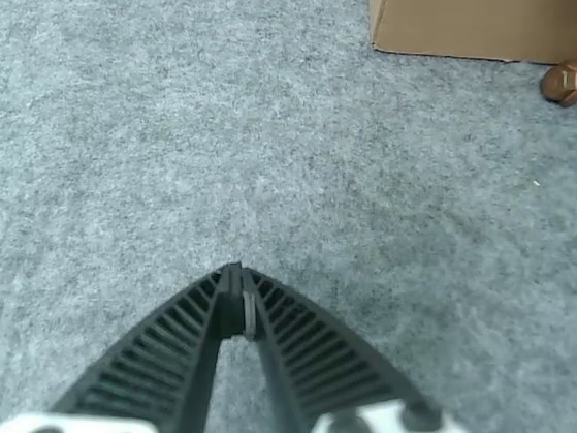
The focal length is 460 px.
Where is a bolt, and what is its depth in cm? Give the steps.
Position in the image: (567, 83)
Endpoints: (571, 61), (571, 104)
Span in pixels = 104 - 61 = 43 px
True span: about 1.9 cm
Depth = focal length * true span / span in pixels = 460 * 1.9 / 43 = 20.3 cm
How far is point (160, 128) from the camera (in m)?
0.21
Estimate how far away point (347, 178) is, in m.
0.20
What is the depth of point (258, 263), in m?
0.18
